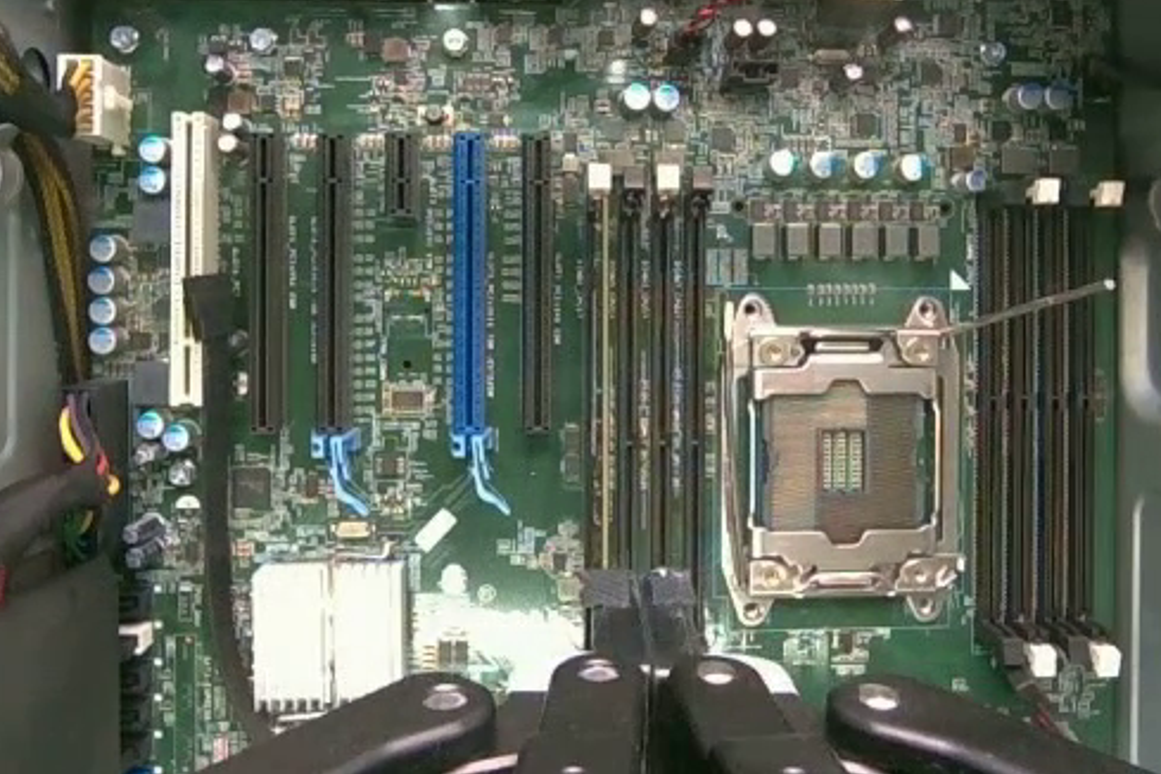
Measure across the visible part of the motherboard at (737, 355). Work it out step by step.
Actual size ~ 32.1 cm
Edges: (101, 375), (1114, 344)
Size in the image = sqrt((1114 - 101)**2 + (375 - 344)**2) = 1013 px
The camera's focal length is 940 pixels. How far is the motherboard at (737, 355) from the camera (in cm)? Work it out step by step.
Distance = focal length * actual size / size in the image = 940 * 32.1 / 1013 = 29.8 cm
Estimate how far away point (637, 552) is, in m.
0.290
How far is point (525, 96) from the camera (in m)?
0.293
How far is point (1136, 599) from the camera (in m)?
0.294
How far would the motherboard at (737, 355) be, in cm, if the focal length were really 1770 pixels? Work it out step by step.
Distance = focal length * actual size / size in the image = 1770 * 32.1 / 1013 = 56.1 cm
